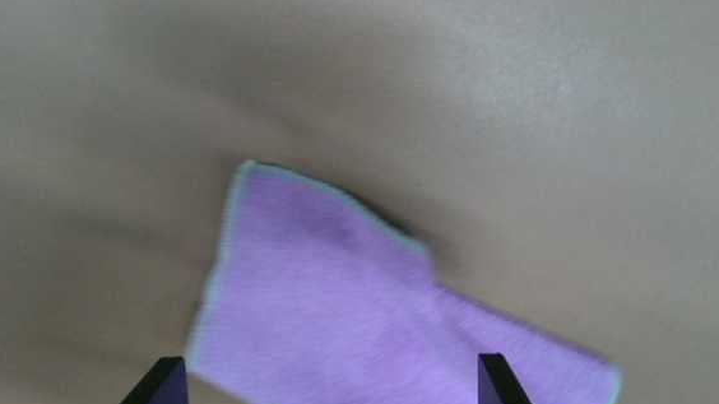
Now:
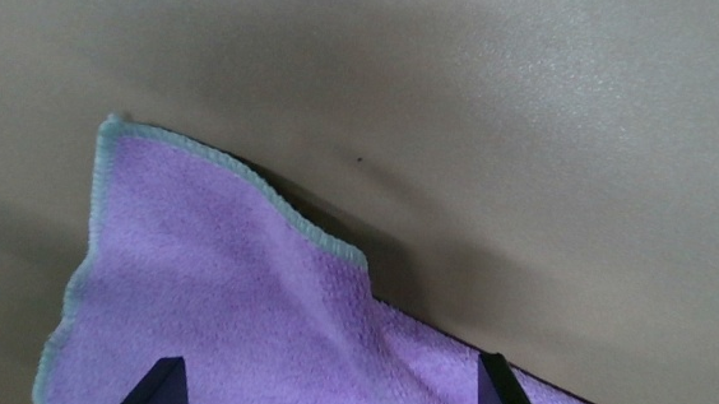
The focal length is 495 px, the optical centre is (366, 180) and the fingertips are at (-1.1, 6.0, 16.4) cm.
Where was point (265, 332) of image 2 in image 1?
[353, 307]
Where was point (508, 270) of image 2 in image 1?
[524, 253]
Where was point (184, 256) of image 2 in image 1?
[294, 256]
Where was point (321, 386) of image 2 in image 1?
[393, 345]
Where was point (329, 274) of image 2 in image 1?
[403, 264]
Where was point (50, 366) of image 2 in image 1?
[199, 338]
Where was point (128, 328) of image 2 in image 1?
[253, 309]
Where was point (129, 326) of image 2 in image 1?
[253, 308]
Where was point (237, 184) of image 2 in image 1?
[335, 204]
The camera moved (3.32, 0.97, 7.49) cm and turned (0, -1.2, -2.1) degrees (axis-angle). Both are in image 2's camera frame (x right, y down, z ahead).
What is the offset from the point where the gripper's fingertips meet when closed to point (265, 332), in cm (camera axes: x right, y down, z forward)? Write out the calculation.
In image 1: (353, 307)
Lens distortion: small
With the camera's turn undone = (353, 307) rotated by (0, 1.2, 2.1) degrees = (359, 307)
Disparity in x = 359 - 265 = 94 px
Pixels from centre = 359 - 366 = -7 px
Depth = (focal length * move right - pixels from centre * move ahead) / disparity = (495 * 3.32 - (-7) * 7.49) / 94 = (1643.4 - (-52.43)) / 94 = 1695.83 / 94 = 18.0 cm
Right of the camera = (x - centre x) * depth / focal length = (265 - 366) * 18.0 / 495 = -3.7 cm
Down from the camera = (y - centre y) * depth / focal length = (332 - 180) * 18.0 / 495 = 5.5 cm
From the fingertips = (right, down, depth) - fingertips = (-3.7, 5.5, 18.0) - (-1.1, 6.0, 16.4) = (-2.6, -0.5, 1.6) cm
Would the fingertips close on that exact spot? no
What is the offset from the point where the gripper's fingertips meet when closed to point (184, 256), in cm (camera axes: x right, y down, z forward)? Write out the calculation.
In image 1: (294, 256)
Lens distortion: small
With the camera's turn undone = (294, 256) rotated by (0, 1.2, 2.1) degrees = (302, 253)
Disparity in x = 302 - 184 = 118 px
Pixels from centre = 302 - 366 = -64 px
Depth = (focal length * move right - pixels from centre * move ahead) / disparity = (495 * 3.32 - (-64) * 7.49) / 118 = (1643.4 - (-479.36)) / 118 = 2122.76 / 118 = 18.0 cm
Right of the camera = (x - centre x) * depth / focal length = (184 - 366) * 18.0 / 495 = -6.6 cm
Down from the camera = (y - centre y) * depth / focal length = (256 - 180) * 18.0 / 495 = 2.8 cm
From the fingertips = (right, down, depth) - fingertips = (-6.6, 2.8, 18.0) - (-1.1, 6.0, 16.4) = (-5.5, -3.2, 1.6) cm
Would the fingertips close on that exact spot? no
